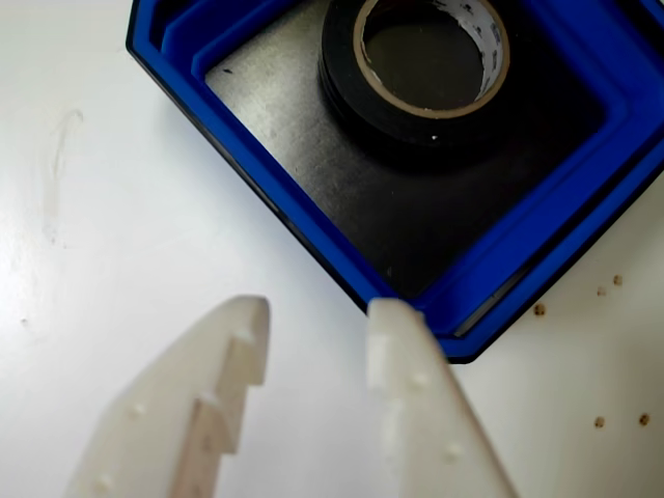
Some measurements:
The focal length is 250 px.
is the surface at (343,474) further away than 0.33 m from cam
Format: JSON Answer: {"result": false}
What's the 3D distance the surface at (302,457) to the surface at (206,157) (m)? Round it. Format: JSON Answer: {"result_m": 0.21}
what is distance of the surface at (302,457) to the camera
(in m) Round it. Format: JSON Answer: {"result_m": 0.17}
